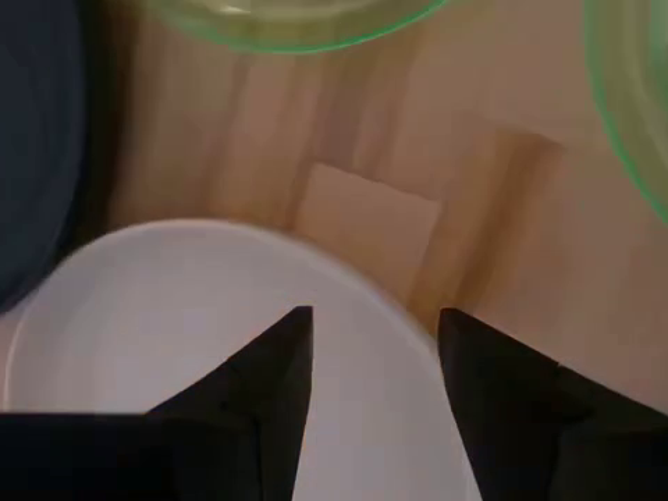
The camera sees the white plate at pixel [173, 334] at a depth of 6.6 inches.
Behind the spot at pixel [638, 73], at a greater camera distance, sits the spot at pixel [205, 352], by 2.1 inches.
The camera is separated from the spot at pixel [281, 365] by 2.9 inches.
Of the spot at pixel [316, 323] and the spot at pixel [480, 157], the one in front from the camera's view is the spot at pixel [480, 157].
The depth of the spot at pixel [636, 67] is 4.5 inches.
